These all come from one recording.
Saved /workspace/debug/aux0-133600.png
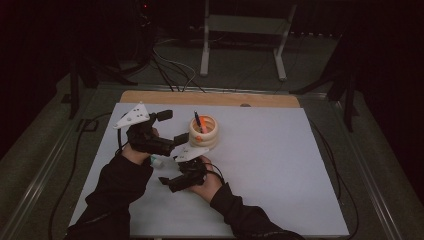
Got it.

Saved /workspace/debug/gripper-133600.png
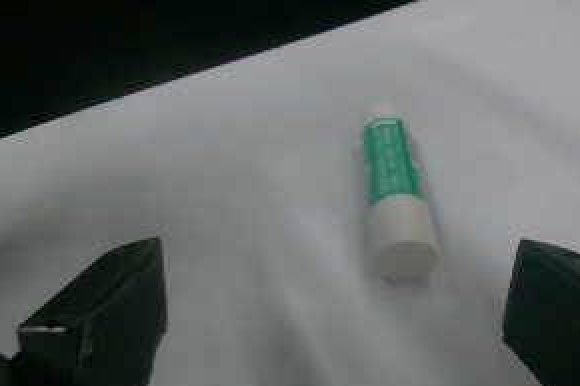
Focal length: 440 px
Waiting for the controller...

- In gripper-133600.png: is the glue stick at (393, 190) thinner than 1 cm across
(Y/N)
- N
